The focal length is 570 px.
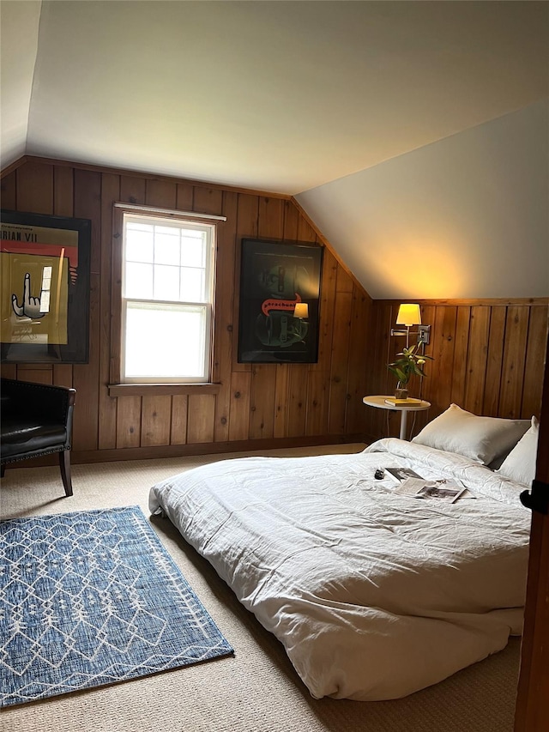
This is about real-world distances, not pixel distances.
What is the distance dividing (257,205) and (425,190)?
5.58 ft

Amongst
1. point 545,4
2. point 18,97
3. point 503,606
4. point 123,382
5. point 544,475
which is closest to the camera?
point 544,475

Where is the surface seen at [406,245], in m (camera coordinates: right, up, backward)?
(1.07, 0.98, -4.61)

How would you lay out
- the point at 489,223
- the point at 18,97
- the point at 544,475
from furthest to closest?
1. the point at 489,223
2. the point at 18,97
3. the point at 544,475

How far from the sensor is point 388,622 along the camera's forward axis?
2.02m

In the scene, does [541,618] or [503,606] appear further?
[503,606]

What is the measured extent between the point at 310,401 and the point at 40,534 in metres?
2.99

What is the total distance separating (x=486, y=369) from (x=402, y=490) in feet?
5.85

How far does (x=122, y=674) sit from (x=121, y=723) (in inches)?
9.4

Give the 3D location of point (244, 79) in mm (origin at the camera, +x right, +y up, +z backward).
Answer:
(-141, 1363, -2693)

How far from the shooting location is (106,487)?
401 cm

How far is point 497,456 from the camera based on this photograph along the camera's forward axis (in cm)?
364

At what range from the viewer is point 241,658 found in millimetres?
2176

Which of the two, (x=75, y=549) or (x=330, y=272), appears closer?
(x=75, y=549)

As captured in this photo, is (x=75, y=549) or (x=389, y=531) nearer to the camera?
(x=389, y=531)

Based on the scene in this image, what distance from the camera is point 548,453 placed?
1056 millimetres

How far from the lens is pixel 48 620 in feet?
7.66

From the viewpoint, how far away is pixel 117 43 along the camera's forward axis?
7.87ft

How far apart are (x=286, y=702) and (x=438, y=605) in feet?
2.19

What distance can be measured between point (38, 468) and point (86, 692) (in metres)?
2.76

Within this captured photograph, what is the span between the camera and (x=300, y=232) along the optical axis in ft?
17.5

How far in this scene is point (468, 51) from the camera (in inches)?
90.5

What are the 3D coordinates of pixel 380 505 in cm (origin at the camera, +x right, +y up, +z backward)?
(53, -69, -281)
